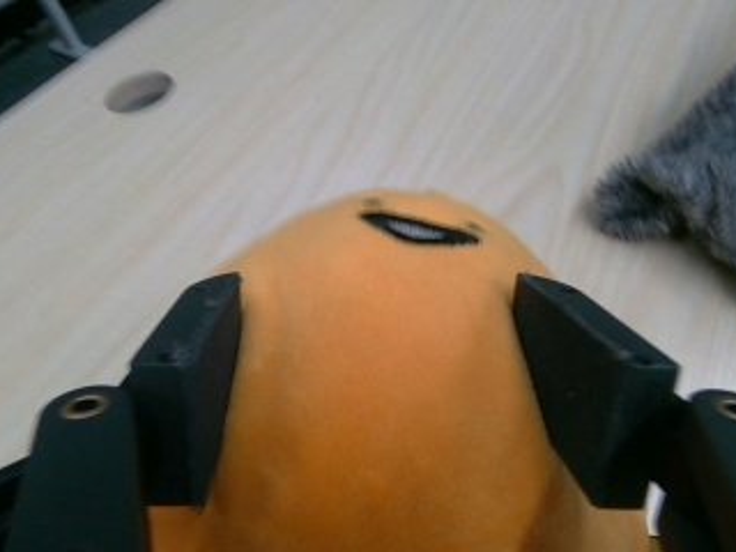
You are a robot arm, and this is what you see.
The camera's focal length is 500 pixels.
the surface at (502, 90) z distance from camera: 30.2 centimetres.
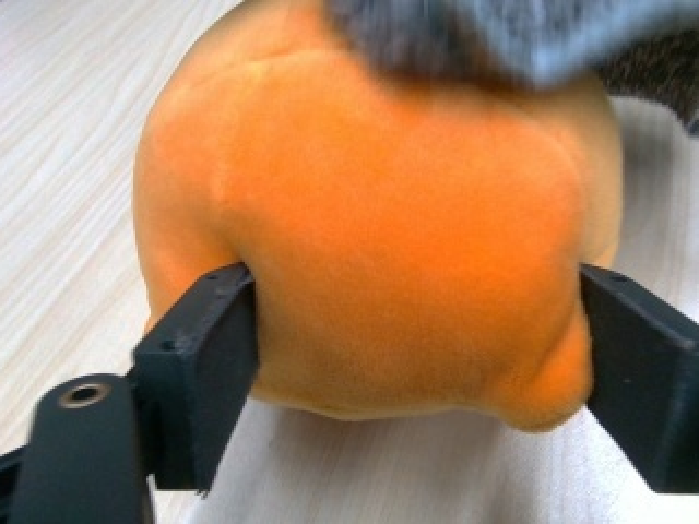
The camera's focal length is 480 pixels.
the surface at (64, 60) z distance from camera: 34.9 centimetres.
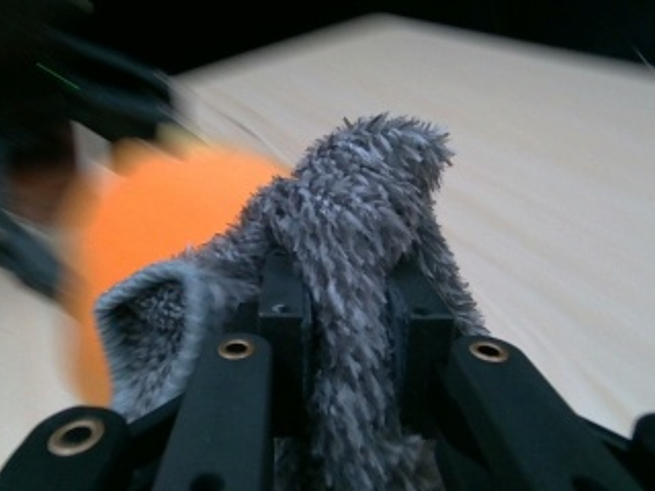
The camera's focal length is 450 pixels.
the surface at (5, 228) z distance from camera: 14.8 centimetres.
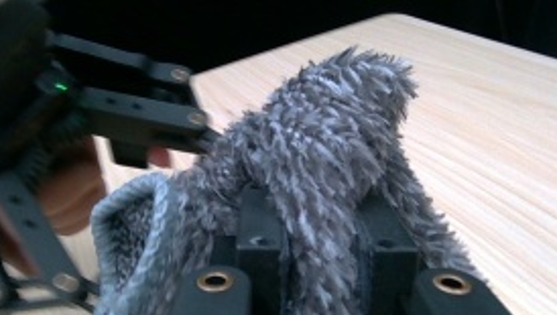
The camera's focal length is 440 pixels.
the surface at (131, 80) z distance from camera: 19.1 centimetres.
